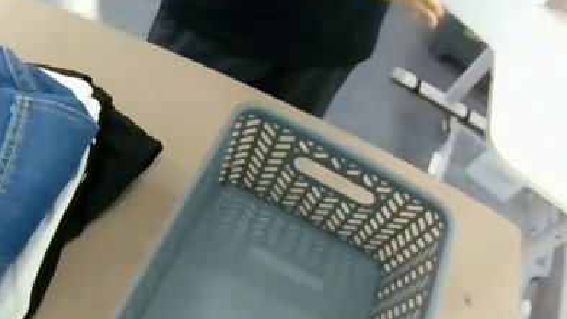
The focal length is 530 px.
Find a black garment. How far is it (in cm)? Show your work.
Pixel: (309, 87)
Opposite edges: (148, 37), (336, 90)
Apparent size = √((336 − 148)² + (90 − 37)²) = 195 px
Real size ≈ 31.7 cm
Depth = focal length × real size ÷ apparent size = 530 × 31.7 ÷ 195 = 86.2 cm
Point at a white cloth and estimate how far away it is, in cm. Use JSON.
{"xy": [9, 305], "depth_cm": 43.0}
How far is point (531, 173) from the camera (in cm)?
67.7
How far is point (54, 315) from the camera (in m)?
0.469
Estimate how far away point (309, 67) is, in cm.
74.0
